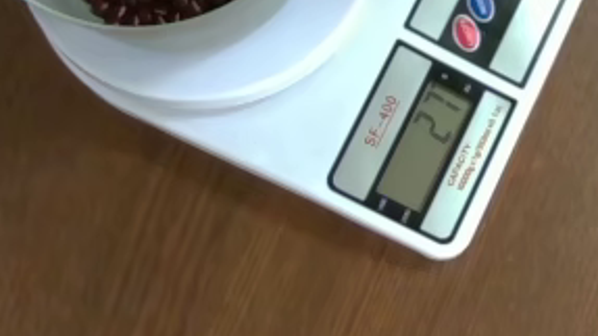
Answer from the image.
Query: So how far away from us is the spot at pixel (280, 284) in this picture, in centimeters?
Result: approx. 28.8 cm
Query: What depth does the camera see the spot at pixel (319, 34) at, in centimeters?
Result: approx. 27.4 cm
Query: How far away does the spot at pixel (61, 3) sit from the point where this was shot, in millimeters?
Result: approx. 268 mm
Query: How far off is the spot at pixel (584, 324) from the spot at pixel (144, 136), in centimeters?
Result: approx. 20.4 cm
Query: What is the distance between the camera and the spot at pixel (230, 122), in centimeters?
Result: approx. 28.2 cm
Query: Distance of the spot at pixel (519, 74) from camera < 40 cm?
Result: yes
